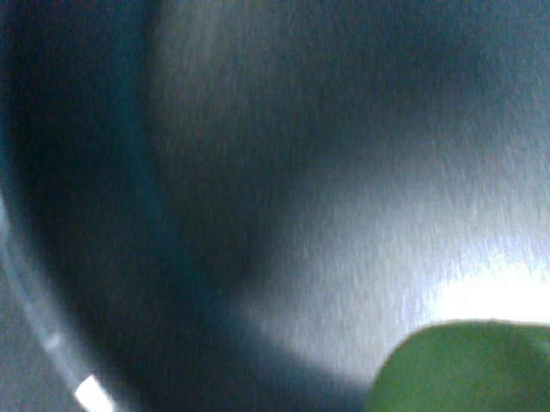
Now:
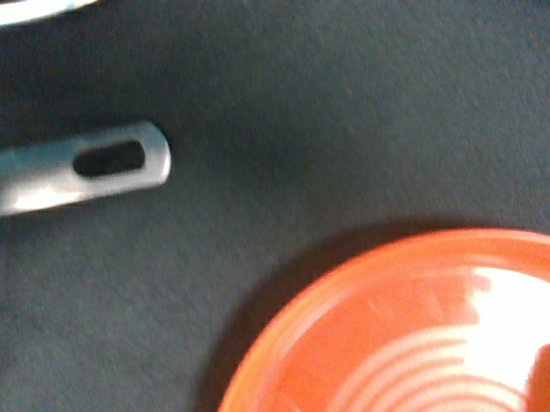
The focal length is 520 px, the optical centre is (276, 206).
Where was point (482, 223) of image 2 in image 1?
out of view
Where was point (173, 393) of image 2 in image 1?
out of view
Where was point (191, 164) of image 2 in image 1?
out of view
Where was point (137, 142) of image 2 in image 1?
out of view
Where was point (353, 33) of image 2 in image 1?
out of view
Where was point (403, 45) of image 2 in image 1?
out of view
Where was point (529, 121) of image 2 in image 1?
out of view
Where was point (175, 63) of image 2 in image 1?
out of view
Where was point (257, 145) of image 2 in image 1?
out of view
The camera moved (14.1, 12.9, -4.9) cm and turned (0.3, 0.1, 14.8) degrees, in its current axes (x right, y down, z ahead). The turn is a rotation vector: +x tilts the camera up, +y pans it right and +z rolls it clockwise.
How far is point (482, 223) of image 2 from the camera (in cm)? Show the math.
In image 1: out of view, so can't triangulate
Depth by eye ~ 19.3 cm
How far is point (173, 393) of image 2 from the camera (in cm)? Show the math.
In image 1: out of view, so can't triangulate
Depth by eye ~ 19.7 cm
